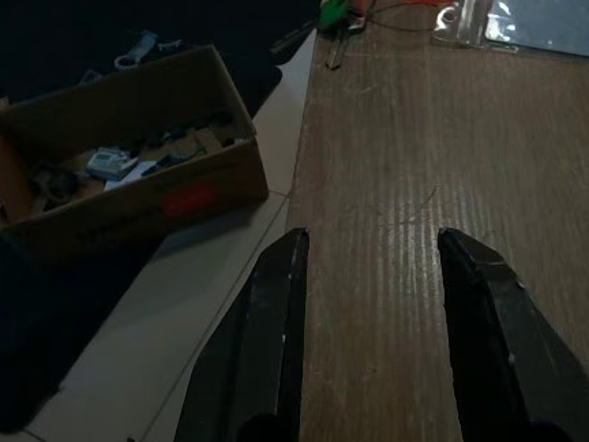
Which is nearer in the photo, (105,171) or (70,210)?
(70,210)

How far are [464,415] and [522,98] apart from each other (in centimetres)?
17.1

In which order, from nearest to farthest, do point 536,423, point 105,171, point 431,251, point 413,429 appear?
point 536,423 → point 413,429 → point 431,251 → point 105,171

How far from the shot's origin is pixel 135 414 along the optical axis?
2.883ft

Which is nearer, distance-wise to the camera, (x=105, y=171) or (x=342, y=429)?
(x=342, y=429)

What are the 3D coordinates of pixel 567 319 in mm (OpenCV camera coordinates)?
(86, 31, 168)

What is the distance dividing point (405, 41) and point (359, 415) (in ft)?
0.562

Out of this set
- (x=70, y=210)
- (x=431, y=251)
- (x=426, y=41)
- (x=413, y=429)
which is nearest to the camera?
(x=413, y=429)

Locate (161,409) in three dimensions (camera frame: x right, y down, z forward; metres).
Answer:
(-0.199, 0.286, 0.875)

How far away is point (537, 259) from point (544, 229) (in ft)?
0.043

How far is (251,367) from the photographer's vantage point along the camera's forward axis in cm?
7.6

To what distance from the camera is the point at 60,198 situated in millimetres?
1019

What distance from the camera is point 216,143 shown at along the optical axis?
109.5cm

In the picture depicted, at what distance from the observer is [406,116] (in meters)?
0.225

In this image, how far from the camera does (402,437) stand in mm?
156

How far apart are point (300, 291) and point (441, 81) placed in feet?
0.560

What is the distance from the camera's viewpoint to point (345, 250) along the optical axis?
7.56 inches

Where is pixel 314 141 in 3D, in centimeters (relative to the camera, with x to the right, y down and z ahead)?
(0.9, -3.2, 22.2)

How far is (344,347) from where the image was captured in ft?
0.567

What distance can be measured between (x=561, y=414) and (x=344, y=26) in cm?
22.9

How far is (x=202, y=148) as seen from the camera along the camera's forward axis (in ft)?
3.581
